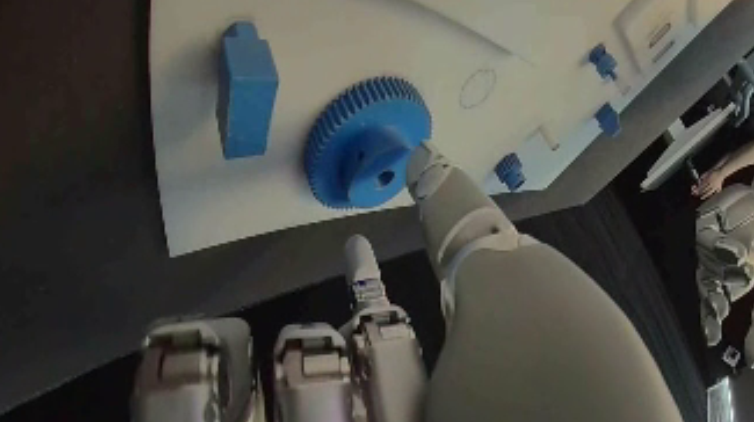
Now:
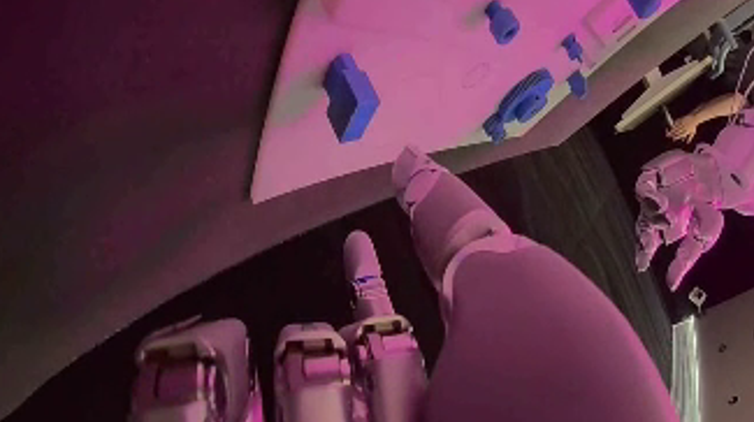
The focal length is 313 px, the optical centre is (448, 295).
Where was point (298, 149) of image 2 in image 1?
[214, 183]
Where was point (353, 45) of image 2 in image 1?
[255, 6]
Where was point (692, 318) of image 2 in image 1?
[727, 380]
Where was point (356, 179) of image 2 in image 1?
[329, 234]
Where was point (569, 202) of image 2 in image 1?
[596, 267]
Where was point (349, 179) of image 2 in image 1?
[318, 234]
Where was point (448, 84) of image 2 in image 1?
[437, 97]
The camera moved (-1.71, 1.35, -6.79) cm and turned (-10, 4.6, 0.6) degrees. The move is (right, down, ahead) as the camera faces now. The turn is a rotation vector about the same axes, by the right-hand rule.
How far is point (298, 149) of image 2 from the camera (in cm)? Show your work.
Same point in image 1: (214, 183)
Lens distortion: too large to triangulate
Estimated depth ≈ 15.2 cm
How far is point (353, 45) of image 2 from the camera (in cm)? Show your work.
Same point in image 1: (255, 6)
Lens distortion: too large to triangulate
Estimated depth ≈ 11.3 cm
